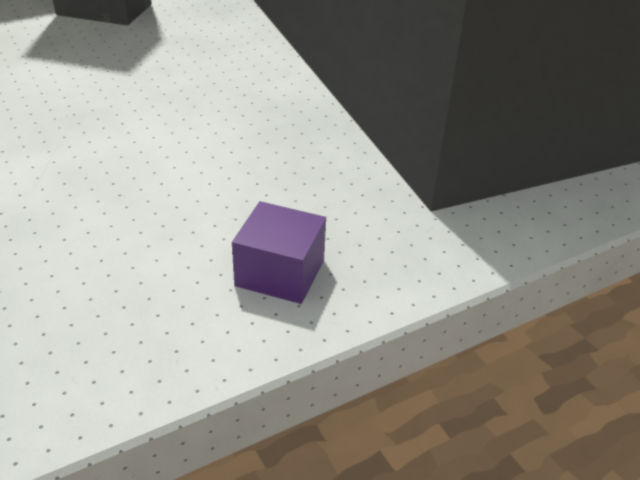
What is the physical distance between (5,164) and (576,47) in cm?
25.6

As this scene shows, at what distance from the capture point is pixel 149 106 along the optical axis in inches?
14.76

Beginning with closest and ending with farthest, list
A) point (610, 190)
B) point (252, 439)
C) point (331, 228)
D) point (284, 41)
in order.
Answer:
point (252, 439), point (331, 228), point (610, 190), point (284, 41)

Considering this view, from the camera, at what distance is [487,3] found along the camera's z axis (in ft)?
0.84

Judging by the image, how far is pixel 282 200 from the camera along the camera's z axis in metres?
0.32

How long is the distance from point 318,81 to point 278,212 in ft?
0.49

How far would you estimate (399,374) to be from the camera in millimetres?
276

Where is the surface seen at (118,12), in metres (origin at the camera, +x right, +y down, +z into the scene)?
(-0.125, -0.141, 0.444)

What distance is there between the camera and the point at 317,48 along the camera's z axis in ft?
1.30

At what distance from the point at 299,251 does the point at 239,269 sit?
0.03 m

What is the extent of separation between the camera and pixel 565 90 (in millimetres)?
300

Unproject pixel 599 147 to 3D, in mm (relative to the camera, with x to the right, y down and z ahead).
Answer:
(130, -43, 332)

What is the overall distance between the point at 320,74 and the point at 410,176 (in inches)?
4.23

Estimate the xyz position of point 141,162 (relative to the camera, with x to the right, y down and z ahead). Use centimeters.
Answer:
(-8.4, -3.6, 33.6)

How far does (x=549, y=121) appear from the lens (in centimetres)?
30.8

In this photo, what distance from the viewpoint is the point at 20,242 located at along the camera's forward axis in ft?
0.95

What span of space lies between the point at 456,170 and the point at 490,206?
27 millimetres

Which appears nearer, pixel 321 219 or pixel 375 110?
pixel 321 219

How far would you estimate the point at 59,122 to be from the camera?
0.36 meters

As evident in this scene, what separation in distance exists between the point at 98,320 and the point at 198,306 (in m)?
0.04

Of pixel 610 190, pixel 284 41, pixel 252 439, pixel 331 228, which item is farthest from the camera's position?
pixel 284 41

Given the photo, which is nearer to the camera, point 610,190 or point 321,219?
point 321,219

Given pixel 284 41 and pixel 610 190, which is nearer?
pixel 610 190
